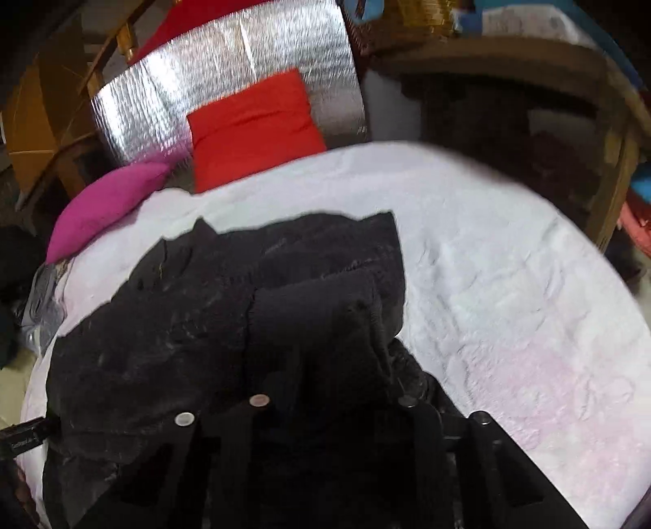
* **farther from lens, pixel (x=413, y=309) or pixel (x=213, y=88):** pixel (x=213, y=88)
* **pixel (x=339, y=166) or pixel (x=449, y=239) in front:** pixel (x=449, y=239)
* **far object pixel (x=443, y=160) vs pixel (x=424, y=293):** pixel (x=443, y=160)
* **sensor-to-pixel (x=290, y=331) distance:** 13.8 centimetres
